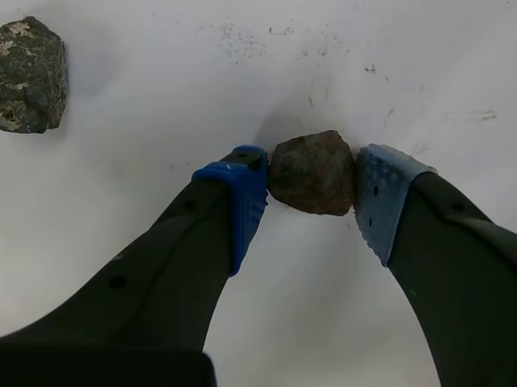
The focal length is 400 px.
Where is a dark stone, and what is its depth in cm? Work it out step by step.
Position in the image: (17, 81)
Edges: (7, 130), (35, 20)
Apparent size = √((35 − 7)² + (130 − 20)²) = 114 px
True size ≈ 2.8 cm
Distance = focal length × true size / apparent size = 400 × 2.8 / 114 = 9.8 cm
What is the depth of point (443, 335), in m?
0.097
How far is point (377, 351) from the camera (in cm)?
15.2
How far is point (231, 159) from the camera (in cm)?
11.7
